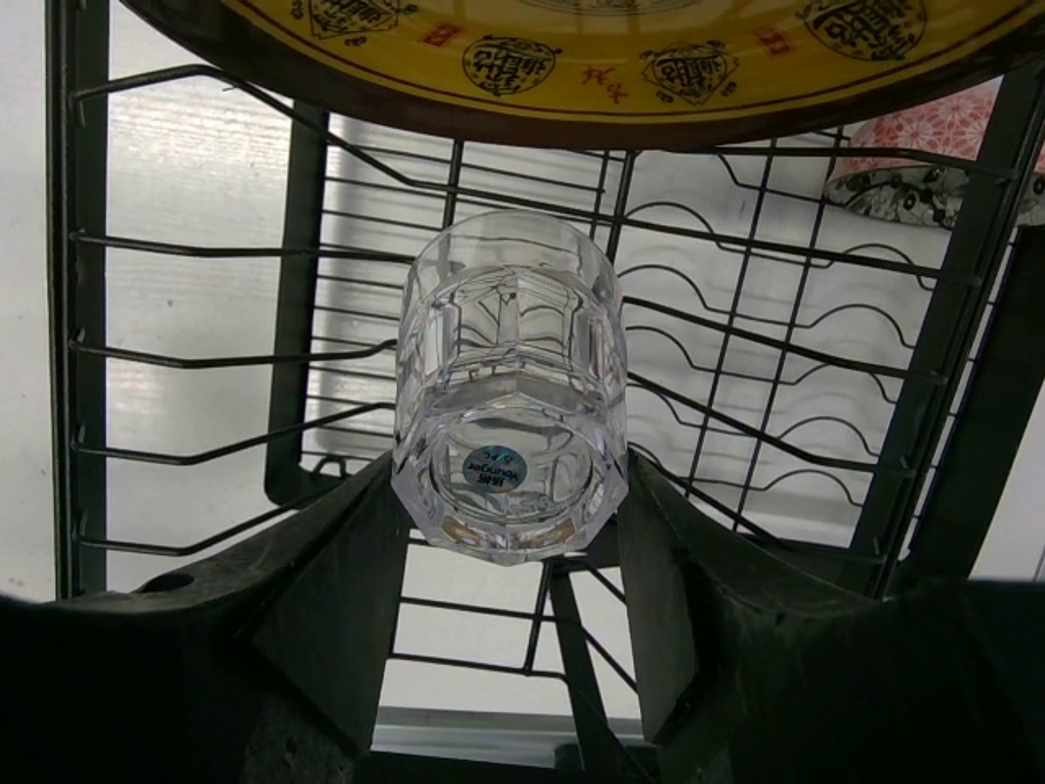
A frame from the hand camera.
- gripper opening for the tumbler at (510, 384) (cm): 4.6
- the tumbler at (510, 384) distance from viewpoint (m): 0.118
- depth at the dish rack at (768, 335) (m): 0.380
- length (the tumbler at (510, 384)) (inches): 3.0
